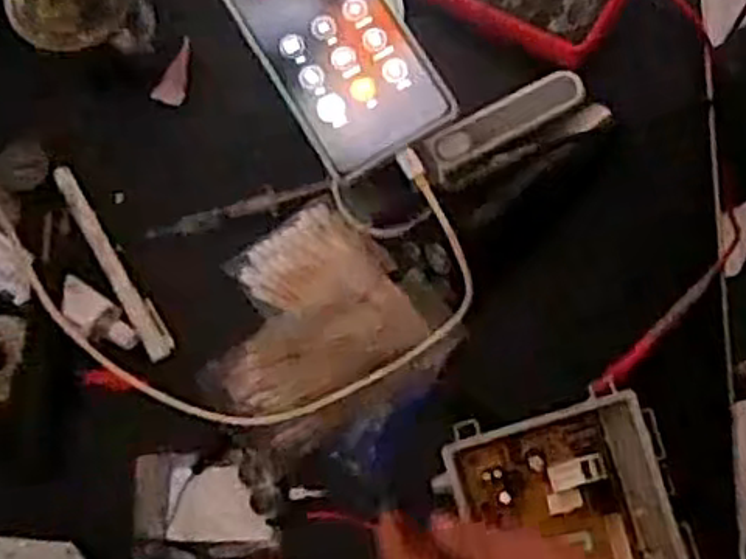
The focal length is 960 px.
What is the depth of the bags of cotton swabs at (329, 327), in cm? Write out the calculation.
Edges: (208, 398), (381, 247)
Physical size across the view ≈ 13.2 cm
Apparent size = √((381 − 208)² + (398 − 247)²) = 230 px
Distance = focal length × physical size / apparent size = 960 × 13.2 / 230 = 55.1 cm
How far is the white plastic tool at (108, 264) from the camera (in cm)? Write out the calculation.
Edges: (57, 166), (167, 358)
Physical size across the view ≈ 13.0 cm
Apparent size = √((167 − 57)² + (358 − 166)²) = 221 px
Distance = focal length × physical size / apparent size = 960 × 13.0 / 221 = 56.5 cm
